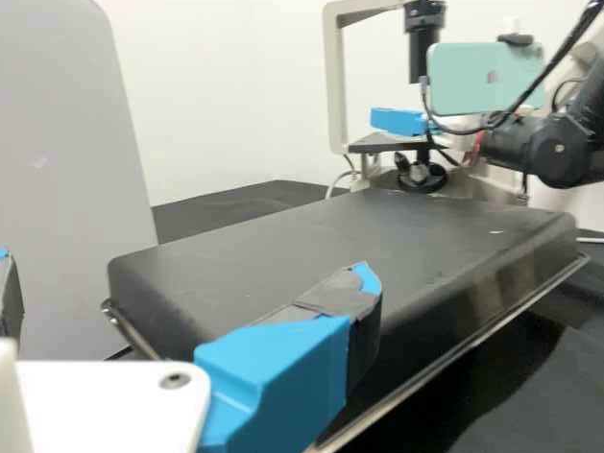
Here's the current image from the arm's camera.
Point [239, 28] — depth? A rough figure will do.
1266 mm
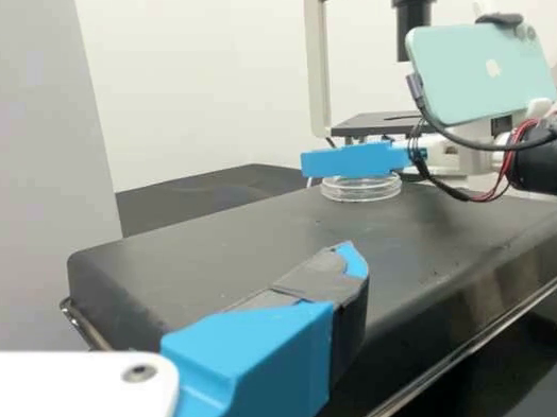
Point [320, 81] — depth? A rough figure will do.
642 mm
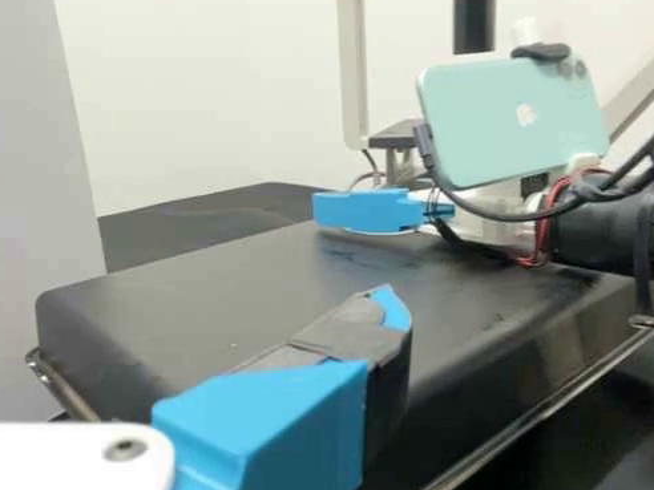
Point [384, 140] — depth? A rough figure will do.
637 mm
